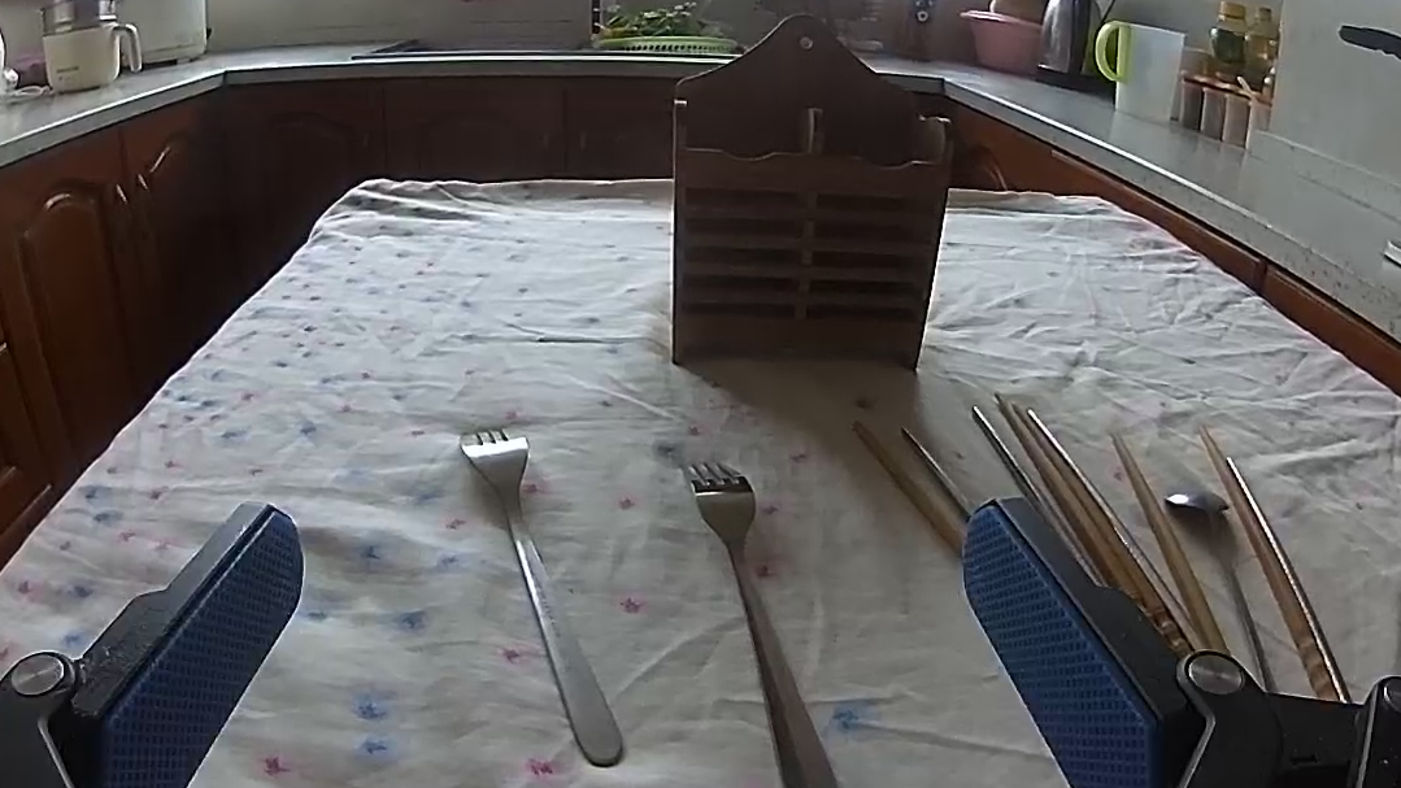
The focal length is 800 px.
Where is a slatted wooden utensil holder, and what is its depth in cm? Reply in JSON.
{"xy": [806, 165], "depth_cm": 40.1}
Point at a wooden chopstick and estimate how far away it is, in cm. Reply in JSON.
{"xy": [1153, 510], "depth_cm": 29.3}
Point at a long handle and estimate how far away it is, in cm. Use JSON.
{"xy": [583, 697], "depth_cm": 22.3}
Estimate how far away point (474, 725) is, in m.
0.21
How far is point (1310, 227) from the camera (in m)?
0.56
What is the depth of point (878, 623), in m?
0.25
